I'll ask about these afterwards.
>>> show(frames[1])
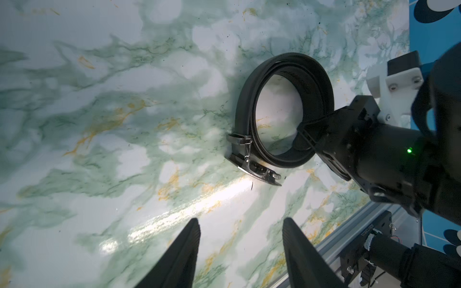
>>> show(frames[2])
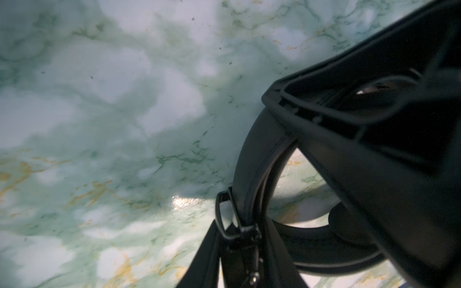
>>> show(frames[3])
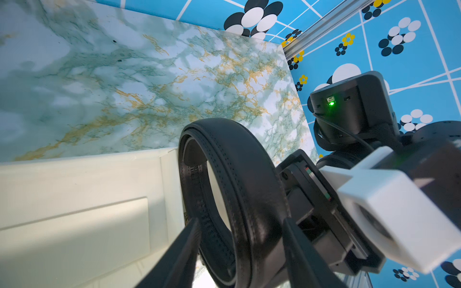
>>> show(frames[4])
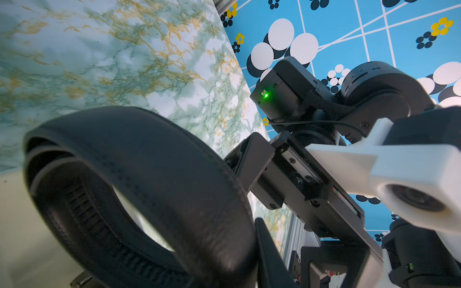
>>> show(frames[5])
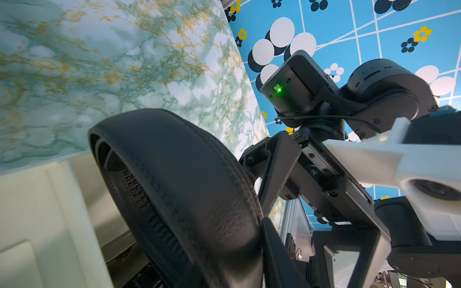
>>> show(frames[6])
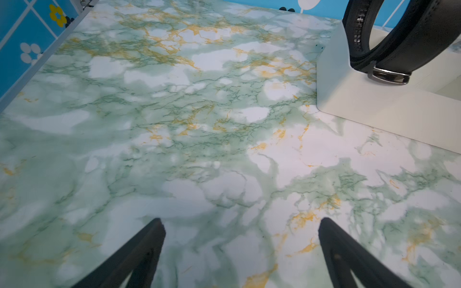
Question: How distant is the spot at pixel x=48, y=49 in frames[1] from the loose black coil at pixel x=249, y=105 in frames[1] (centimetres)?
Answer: 17.3 cm

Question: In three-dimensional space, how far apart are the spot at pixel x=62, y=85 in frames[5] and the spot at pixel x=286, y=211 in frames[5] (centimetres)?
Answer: 64.7 cm

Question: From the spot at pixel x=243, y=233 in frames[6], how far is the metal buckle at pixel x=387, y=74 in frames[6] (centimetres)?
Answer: 21.4 cm

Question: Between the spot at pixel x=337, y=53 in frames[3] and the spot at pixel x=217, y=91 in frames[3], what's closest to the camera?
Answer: The spot at pixel x=217, y=91 in frames[3]

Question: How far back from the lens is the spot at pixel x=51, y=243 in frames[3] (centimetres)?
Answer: 15.4 cm

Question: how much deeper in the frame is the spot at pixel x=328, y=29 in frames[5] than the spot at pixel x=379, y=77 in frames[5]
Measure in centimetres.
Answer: 28.7 cm

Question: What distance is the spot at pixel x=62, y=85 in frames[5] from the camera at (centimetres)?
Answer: 16.3 cm

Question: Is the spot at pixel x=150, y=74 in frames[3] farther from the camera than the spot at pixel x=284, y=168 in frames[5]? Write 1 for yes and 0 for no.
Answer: 1

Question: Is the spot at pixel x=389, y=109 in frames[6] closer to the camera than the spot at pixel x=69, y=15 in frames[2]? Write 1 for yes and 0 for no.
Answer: 0

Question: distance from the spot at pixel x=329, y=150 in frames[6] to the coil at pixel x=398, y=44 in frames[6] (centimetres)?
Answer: 11.8 cm

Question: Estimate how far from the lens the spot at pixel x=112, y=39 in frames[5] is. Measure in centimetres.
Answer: 21.0 cm

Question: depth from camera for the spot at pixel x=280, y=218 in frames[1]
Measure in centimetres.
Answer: 25.4 cm

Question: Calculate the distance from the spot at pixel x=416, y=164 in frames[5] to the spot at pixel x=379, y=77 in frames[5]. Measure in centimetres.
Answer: 11.9 cm

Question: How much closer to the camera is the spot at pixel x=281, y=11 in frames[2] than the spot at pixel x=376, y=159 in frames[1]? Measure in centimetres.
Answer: 5.4 cm

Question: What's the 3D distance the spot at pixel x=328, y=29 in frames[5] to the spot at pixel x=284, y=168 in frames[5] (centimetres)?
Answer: 50.5 cm

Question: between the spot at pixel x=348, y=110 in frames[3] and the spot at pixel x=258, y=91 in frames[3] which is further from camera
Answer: The spot at pixel x=258, y=91 in frames[3]

